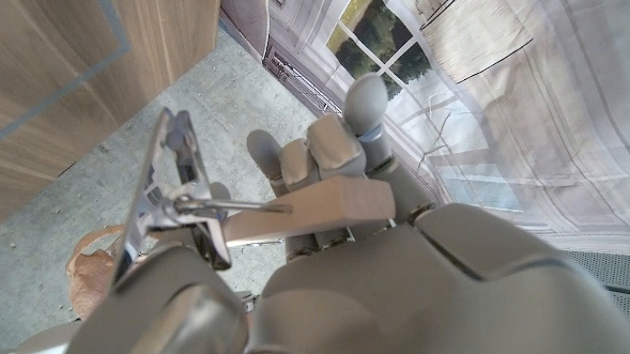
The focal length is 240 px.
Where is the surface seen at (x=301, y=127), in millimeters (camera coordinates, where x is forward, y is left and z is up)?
(825, 49, 155)

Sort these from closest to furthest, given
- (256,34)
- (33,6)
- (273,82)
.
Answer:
(33,6)
(256,34)
(273,82)

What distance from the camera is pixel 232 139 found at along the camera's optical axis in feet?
2.356

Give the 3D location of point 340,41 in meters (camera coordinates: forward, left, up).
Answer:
(0.512, -0.053, 0.263)

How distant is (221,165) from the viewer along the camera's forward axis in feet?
2.280

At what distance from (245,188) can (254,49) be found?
1.172 ft

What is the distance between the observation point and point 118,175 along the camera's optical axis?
1.913ft

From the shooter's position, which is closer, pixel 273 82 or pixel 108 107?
pixel 108 107

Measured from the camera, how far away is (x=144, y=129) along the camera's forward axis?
24.48 inches

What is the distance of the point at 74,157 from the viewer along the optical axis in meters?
0.528

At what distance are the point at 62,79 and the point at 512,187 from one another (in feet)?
2.606

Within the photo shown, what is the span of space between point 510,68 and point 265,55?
52.4cm

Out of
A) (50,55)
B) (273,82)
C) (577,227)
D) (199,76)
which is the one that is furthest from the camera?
(273,82)

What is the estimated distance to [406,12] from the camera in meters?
0.400

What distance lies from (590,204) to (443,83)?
28.2 centimetres

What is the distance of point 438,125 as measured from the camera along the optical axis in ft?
1.707

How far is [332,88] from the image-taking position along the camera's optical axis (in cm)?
62.7

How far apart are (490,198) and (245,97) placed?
2.283ft

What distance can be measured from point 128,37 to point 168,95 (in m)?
0.248

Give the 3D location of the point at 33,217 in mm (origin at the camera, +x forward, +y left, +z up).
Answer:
(507, 621, -83)

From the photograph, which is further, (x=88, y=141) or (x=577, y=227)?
(x=88, y=141)

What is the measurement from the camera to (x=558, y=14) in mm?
284

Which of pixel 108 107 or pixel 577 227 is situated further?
pixel 108 107
